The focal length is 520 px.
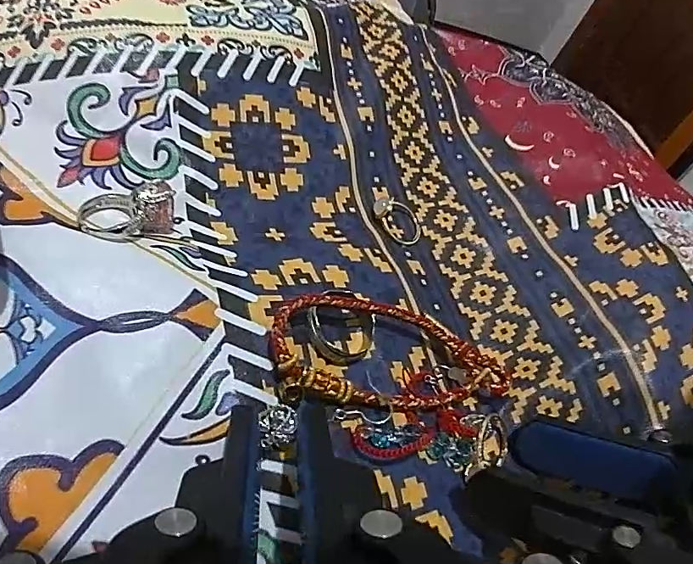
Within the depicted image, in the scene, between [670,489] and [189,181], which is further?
[189,181]

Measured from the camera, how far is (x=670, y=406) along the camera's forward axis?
154mm

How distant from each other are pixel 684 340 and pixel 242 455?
0.165m

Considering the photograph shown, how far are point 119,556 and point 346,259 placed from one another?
12.6 cm

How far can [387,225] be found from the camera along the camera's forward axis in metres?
0.201

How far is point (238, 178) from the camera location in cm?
17.6

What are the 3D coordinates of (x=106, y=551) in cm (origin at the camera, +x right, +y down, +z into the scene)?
(-3.6, 4.2, 6.6)

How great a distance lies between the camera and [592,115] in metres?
0.270

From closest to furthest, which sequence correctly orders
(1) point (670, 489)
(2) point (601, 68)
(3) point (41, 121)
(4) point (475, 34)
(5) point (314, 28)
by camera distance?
1. (1) point (670, 489)
2. (3) point (41, 121)
3. (5) point (314, 28)
4. (2) point (601, 68)
5. (4) point (475, 34)

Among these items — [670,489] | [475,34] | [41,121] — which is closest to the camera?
[670,489]

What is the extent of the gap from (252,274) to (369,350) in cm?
4.2

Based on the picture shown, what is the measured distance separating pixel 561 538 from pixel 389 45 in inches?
8.62

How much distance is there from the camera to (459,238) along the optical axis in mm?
208

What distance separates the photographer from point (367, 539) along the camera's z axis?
2.93 inches

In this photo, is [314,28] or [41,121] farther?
[314,28]

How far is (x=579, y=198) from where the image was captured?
216 mm

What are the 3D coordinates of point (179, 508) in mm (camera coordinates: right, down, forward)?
(-28, 39, 79)

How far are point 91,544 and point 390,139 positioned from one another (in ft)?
0.619

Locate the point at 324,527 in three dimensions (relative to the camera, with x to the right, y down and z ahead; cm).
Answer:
(-0.3, 4.0, 7.8)

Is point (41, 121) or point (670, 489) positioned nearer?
point (670, 489)

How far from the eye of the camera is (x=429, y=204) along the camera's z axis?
0.215m

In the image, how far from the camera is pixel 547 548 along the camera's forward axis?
0.109 m

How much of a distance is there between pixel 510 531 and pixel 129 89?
7.25 inches
